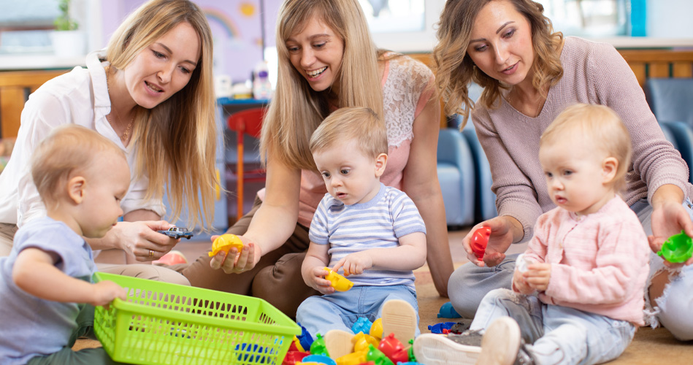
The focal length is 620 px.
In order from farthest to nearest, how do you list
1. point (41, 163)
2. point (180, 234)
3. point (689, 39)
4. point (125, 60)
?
1. point (689, 39)
2. point (125, 60)
3. point (180, 234)
4. point (41, 163)

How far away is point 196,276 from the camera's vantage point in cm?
169

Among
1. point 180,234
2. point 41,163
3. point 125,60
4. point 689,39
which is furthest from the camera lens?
point 689,39

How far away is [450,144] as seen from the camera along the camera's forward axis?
3305 millimetres

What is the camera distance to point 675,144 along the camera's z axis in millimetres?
3064

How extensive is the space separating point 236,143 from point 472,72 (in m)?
2.73

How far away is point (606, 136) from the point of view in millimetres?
1130

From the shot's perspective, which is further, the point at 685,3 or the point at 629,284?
the point at 685,3

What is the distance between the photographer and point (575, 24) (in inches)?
169

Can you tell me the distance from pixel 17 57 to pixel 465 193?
3.00m

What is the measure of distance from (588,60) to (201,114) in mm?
1004

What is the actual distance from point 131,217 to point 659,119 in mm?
2946

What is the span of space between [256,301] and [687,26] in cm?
395

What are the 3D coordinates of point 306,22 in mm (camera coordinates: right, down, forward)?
(-99, -394, 1530)

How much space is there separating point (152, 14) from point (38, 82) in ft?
8.91

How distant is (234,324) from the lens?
105cm

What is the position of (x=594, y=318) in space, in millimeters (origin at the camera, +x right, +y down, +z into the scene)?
(457, 251, 1142)

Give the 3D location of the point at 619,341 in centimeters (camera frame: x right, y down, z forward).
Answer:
(51, 30, 116)

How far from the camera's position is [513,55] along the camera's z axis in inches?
58.0

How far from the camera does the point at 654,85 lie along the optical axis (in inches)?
140

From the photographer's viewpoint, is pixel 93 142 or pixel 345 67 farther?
pixel 345 67

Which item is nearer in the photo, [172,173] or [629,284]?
[629,284]

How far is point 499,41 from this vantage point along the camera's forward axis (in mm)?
1467
